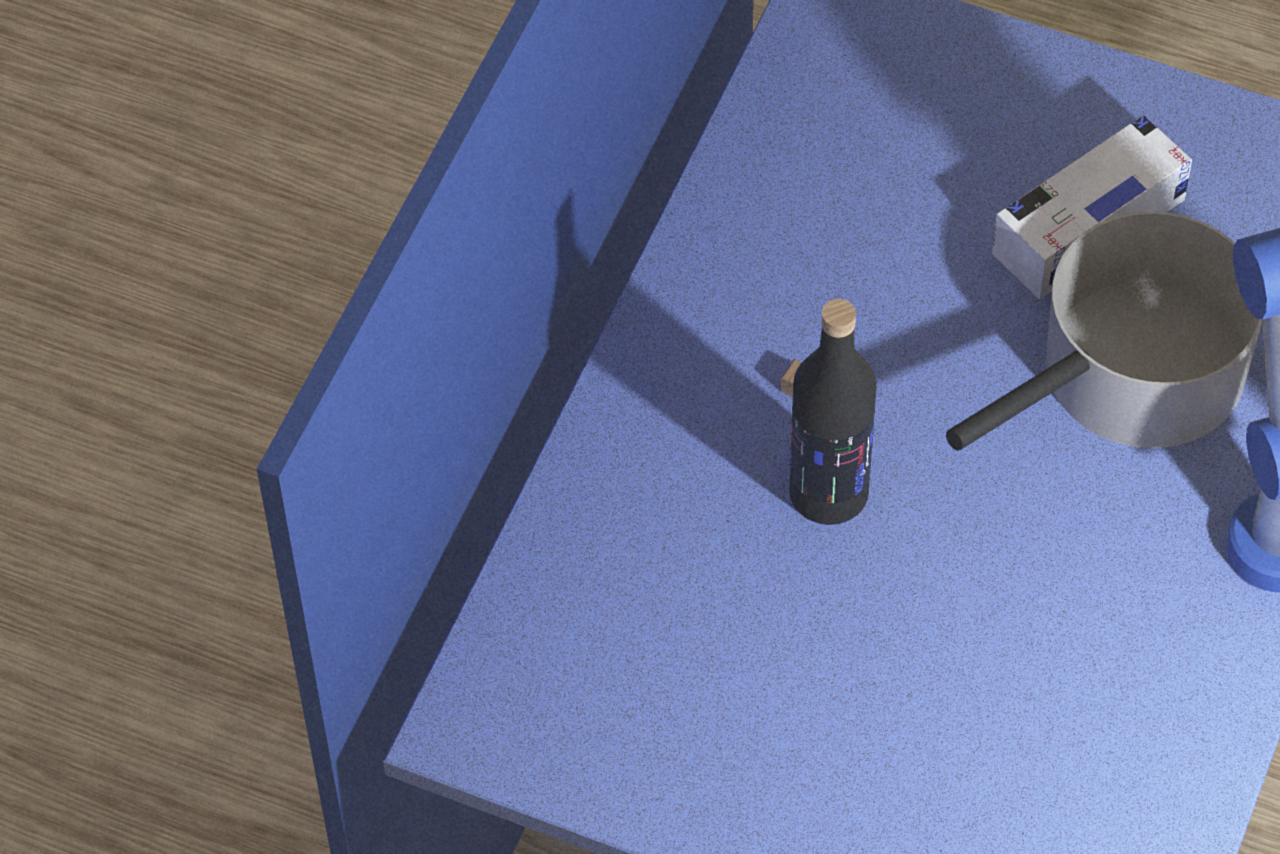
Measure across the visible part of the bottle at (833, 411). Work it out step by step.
Real size ≈ 7.5 cm
Endpoints: (792, 410), (874, 413)
Size in the image = √((874 - 792)² + (413 - 410)²) = 82 px
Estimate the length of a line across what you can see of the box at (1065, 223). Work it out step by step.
Real size ≈ 20.7 cm
Endpoints: (1005, 265), (1177, 147)
Size in the image = √((1177 - 1005)² + (265 - 147)²) = 209 px
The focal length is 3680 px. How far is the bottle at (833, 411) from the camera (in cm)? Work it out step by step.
Distance from the camera = focal length × real size / size in the image = 3680 × 7.5 / 82 = 336.6 cm
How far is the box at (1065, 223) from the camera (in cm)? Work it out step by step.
Distance from the camera = focal length × real size / size in the image = 3680 × 20.7 / 209 = 364.5 cm
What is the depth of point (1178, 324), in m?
3.60
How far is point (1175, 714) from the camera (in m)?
3.38
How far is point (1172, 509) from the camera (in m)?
3.50
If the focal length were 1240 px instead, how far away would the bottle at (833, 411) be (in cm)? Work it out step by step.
Distance from the camera = focal length × real size / size in the image = 1240 × 7.5 / 82 = 113.4 cm
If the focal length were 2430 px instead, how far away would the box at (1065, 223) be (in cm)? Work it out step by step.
Distance from the camera = focal length × real size / size in the image = 2430 × 20.7 / 209 = 240.7 cm
